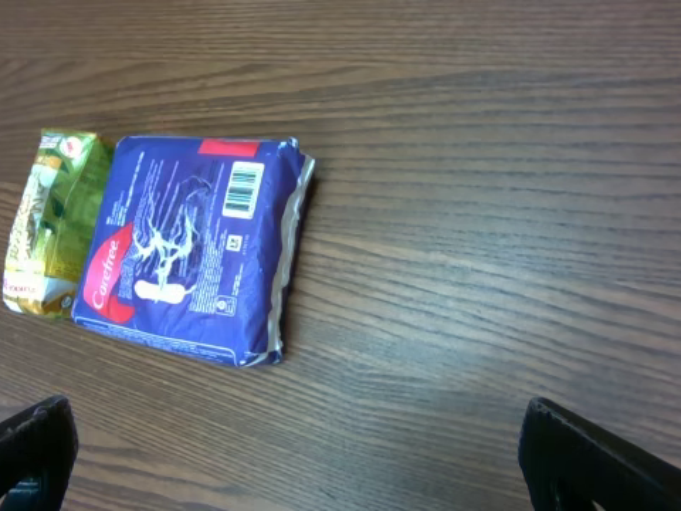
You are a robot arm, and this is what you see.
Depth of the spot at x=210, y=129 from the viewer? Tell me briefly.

The estimated depth of the spot at x=210, y=129 from the camera is 33cm.

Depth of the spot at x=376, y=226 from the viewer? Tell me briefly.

Seen from the camera, the spot at x=376, y=226 lies at a depth of 29cm.

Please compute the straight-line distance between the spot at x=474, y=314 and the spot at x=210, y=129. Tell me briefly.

The distance separating the spot at x=474, y=314 and the spot at x=210, y=129 is roughly 22cm.

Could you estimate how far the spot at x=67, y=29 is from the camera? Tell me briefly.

Seen from the camera, the spot at x=67, y=29 lies at a depth of 39cm.

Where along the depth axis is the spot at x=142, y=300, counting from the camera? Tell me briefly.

Relative to the camera, the spot at x=142, y=300 sits at a depth of 25cm.

